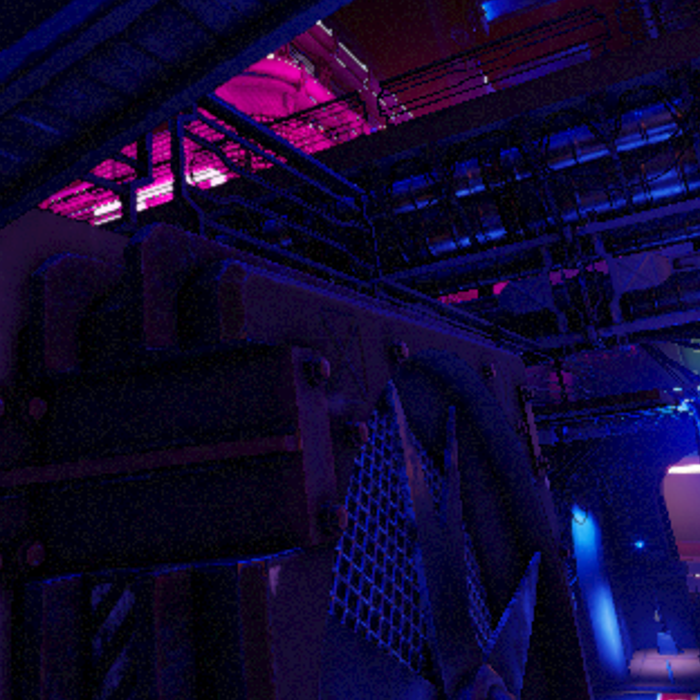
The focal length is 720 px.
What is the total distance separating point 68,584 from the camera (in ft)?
7.77

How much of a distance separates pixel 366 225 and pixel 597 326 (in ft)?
32.4

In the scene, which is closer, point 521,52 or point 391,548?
point 391,548

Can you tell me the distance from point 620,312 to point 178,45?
15.4 meters

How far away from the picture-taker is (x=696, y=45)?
12748mm

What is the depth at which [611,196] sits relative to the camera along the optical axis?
1549 cm

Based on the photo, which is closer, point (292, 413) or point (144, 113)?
point (144, 113)

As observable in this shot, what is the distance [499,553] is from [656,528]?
46125 mm

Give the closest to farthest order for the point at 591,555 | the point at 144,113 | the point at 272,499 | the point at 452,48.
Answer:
the point at 144,113
the point at 272,499
the point at 591,555
the point at 452,48

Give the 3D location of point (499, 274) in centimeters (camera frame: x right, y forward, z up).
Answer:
(340, 1654, 183)

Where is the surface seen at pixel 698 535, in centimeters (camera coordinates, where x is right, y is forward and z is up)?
(3428, 7665, -1732)

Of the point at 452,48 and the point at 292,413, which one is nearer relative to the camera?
the point at 292,413

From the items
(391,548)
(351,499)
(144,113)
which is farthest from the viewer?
(391,548)

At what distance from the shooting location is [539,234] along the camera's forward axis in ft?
51.6

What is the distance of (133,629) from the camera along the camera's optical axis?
2.31m

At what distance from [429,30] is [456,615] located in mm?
66622

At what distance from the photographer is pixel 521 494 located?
545 centimetres

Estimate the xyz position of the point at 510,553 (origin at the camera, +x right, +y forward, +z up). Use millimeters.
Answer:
(1150, 5602, -1403)

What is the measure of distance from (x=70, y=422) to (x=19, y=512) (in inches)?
12.9

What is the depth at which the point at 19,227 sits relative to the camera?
2729 millimetres

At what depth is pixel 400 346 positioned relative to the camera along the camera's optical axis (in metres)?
3.35

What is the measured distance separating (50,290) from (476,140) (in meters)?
14.0

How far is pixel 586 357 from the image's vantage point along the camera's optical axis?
43.4 m
